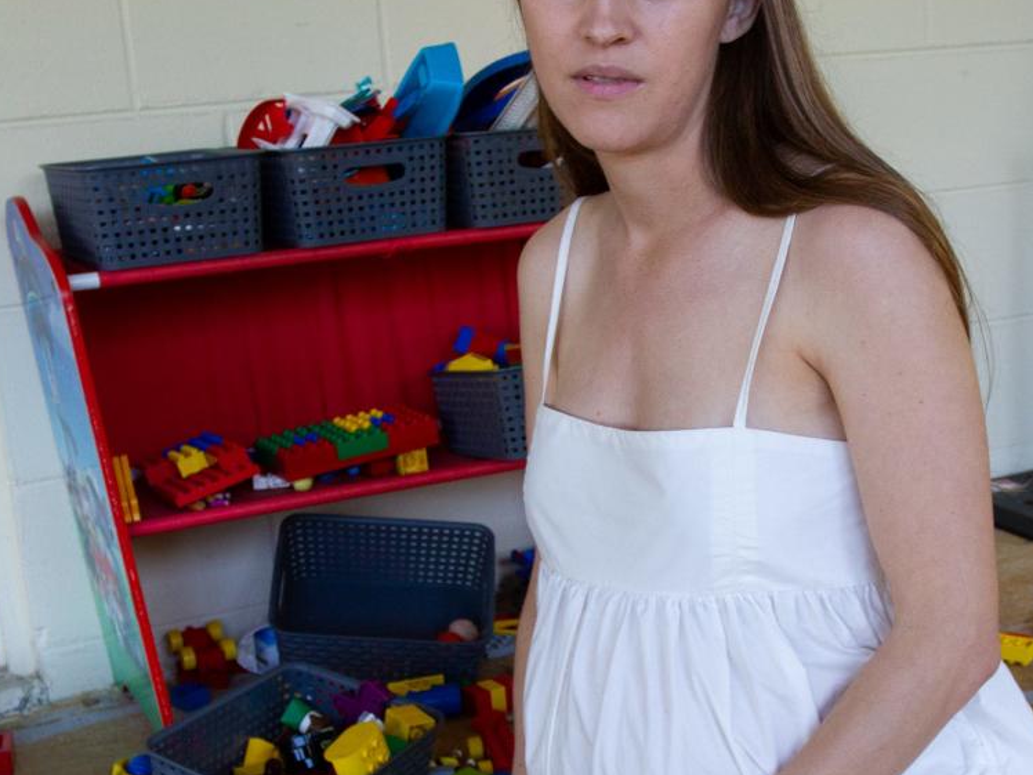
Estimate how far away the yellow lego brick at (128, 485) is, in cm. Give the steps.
Opposite edges: (119, 454), (133, 524)
Physical span ~ 10.2 cm
Apparent span = sqrt((133 - 119)**2 + (524 - 454)**2) = 71 px
Focal length ~ 1650 px
Distance = focal length * physical span / apparent span = 1650 * 10.2 / 71 = 237.0 cm
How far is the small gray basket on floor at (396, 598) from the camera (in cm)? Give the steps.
Opposite edges: (270, 598), (495, 598)
Physical span ~ 37.7 cm
Apparent span = 495 - 270 = 225 px
Distance = focal length * physical span / apparent span = 1650 * 37.7 / 225 = 276.5 cm
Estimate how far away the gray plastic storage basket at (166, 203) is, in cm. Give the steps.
Opposite edges: (53, 219), (262, 200)
Physical span ~ 29.4 cm
Apparent span = sqrt((262 - 53)**2 + (219 - 200)**2) = 210 px
Distance = focal length * physical span / apparent span = 1650 * 29.4 / 210 = 231.0 cm
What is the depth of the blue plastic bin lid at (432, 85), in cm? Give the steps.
Opposite edges: (428, 46), (427, 139)
Physical span ~ 13.8 cm
Apparent span = sqrt((428 - 427)**2 + (139 - 46)**2) = 93 px
Distance = focal length * physical span / apparent span = 1650 * 13.8 / 93 = 244.8 cm
